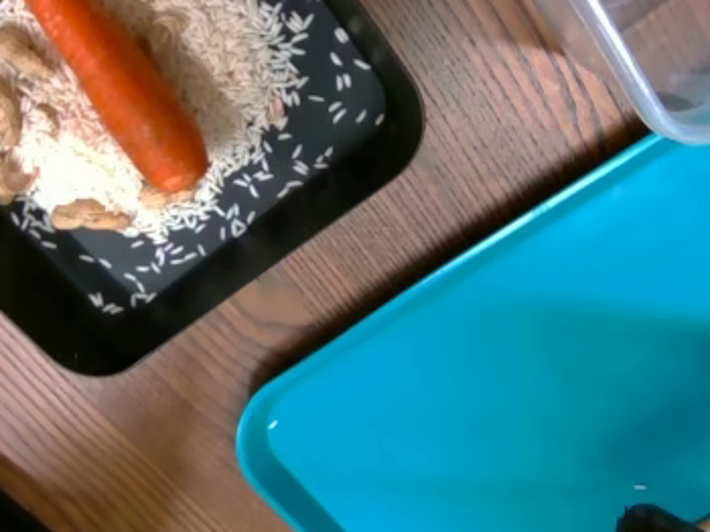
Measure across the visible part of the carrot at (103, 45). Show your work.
True size ≈ 2.3 cm
Edges: (73, 69), (123, 30)
Size in the image = √((123 - 73)² + (69 - 30)²) = 63 px
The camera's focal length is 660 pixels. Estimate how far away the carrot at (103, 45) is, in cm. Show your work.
Distance = focal length × true size / size in the image = 660 × 2.3 / 63 = 24.1 cm
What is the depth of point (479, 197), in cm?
28.9
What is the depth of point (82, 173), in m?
0.278
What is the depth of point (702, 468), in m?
0.345
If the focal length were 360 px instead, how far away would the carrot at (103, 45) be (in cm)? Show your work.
Distance = focal length × true size / size in the image = 360 × 2.3 / 63 = 13.1 cm
